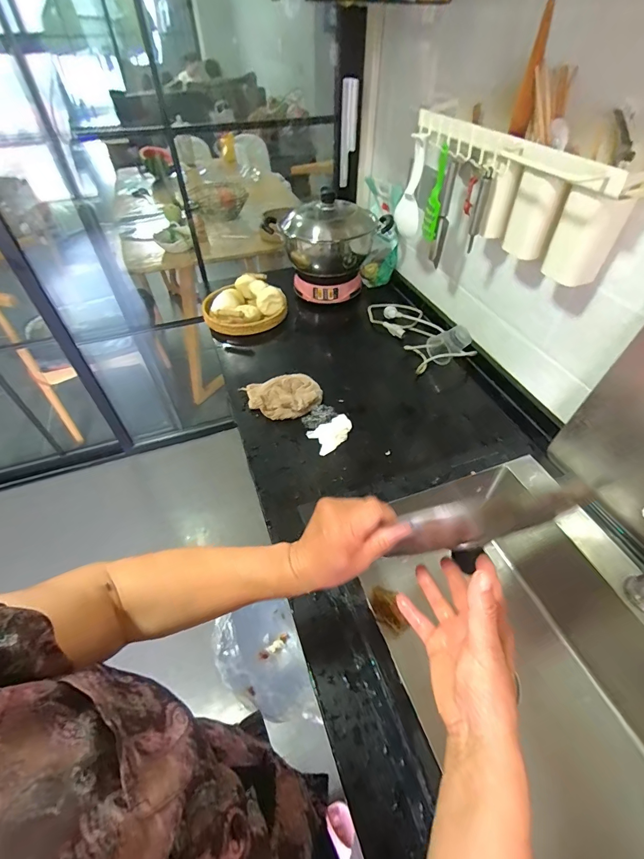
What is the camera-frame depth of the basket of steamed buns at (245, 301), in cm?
103.4
